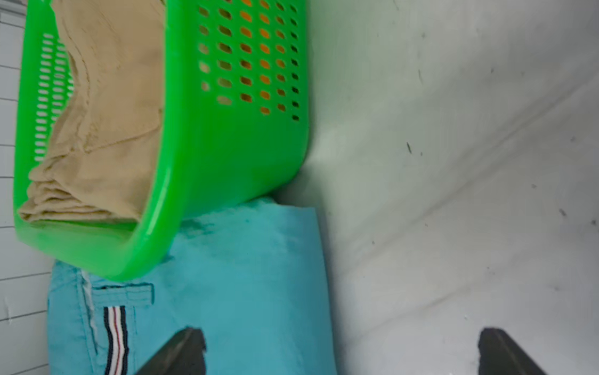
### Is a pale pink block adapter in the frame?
no

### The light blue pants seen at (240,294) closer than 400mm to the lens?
yes

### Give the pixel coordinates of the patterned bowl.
not in this picture

